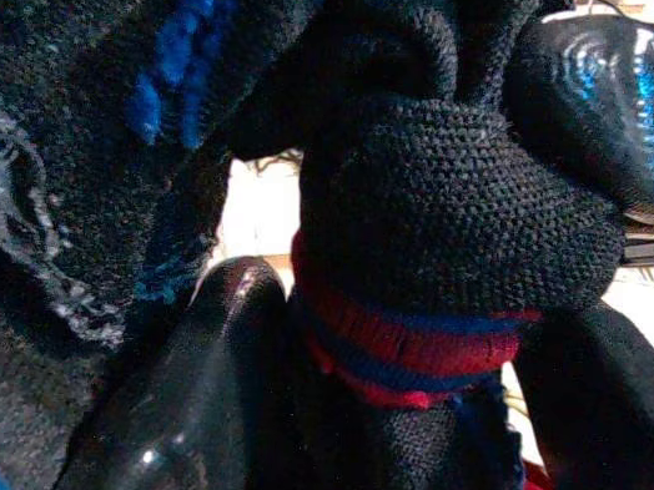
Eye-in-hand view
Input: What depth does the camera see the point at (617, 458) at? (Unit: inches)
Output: Approximately 2.4in
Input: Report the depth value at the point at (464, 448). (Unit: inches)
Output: Approximately 2.9in
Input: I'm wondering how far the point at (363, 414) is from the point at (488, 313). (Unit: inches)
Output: Approximately 1.0in
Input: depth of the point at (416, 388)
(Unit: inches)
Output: Approximately 2.6in
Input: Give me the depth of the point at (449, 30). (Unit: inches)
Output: Approximately 2.1in
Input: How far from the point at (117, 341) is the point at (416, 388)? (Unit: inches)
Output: Approximately 1.7in
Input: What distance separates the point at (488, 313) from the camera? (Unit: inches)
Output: Approximately 2.4in
